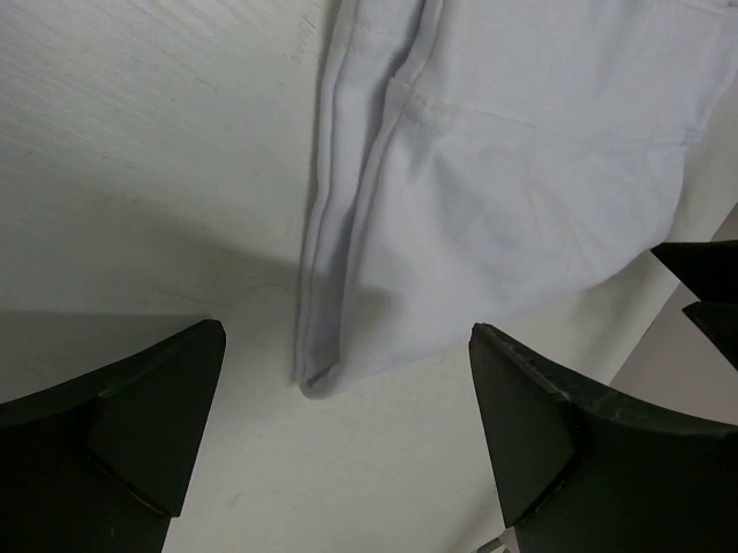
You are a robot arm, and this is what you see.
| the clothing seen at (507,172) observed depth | 0.194 m |
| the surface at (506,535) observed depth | 0.766 m |
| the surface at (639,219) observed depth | 0.316 m |
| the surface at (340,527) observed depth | 0.308 m |
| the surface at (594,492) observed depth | 0.070 m |
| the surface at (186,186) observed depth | 0.123 m |
